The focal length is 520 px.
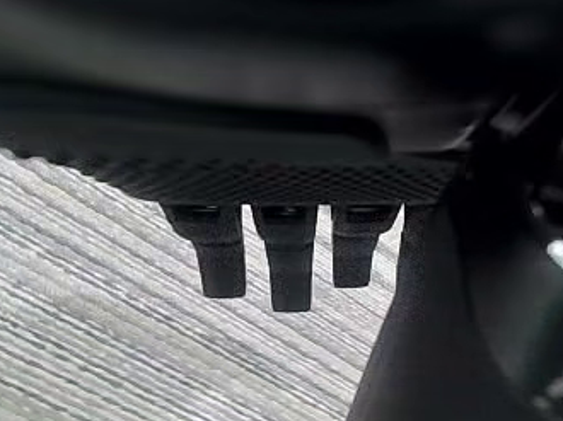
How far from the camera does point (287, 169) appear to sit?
0.079 meters

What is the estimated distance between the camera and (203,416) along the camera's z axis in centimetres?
24.4

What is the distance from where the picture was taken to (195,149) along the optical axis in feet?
0.241

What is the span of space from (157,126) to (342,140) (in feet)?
0.076

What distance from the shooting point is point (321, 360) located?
28.0 cm

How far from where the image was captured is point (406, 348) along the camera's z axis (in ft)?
0.223

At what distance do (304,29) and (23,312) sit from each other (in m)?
0.230

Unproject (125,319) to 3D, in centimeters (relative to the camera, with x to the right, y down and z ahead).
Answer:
(-7.5, 5.4, 25.6)

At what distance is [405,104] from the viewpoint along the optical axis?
0.060 metres

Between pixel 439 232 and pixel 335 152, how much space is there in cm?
1.8

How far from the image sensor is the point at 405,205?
94 mm

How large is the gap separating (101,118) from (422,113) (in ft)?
0.126

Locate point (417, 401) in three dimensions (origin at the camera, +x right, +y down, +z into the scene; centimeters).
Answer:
(1.7, 2.4, 6.3)

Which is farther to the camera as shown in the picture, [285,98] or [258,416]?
[258,416]

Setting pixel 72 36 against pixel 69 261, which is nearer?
pixel 72 36

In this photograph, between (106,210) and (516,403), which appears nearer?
(516,403)

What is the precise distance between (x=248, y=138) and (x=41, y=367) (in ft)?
0.673

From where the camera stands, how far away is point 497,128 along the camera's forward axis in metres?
0.066

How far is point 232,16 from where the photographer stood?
0.052m

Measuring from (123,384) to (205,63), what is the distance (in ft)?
0.705

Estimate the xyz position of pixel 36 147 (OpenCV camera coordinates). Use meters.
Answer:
(-0.032, -0.008, 0.073)
